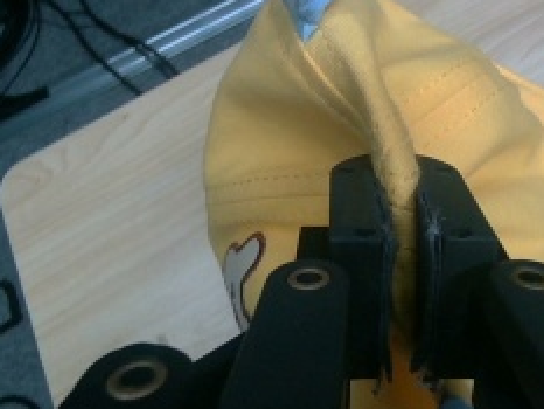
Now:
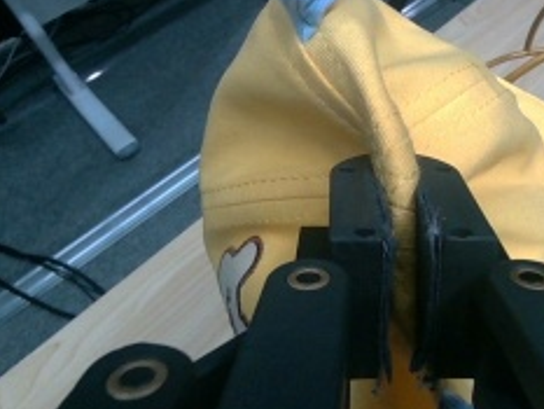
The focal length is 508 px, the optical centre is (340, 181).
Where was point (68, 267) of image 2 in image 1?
[158, 55]
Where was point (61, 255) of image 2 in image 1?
[153, 42]
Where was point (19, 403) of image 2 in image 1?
[83, 164]
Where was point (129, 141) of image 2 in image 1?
out of view
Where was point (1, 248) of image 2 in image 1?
[99, 23]
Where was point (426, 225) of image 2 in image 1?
on the gripper
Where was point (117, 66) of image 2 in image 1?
out of view
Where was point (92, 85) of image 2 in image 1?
out of view
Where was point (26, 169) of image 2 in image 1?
out of view
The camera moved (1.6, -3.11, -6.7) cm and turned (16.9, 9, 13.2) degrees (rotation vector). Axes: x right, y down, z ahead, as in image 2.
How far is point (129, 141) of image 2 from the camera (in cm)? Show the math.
Match in image 1: out of view, so can't triangulate
Estimated depth ≈ 139.0 cm
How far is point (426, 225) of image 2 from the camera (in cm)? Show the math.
Match in image 1: it moves with the camera, so can't triangulate
Estimated depth ≈ 8.4 cm
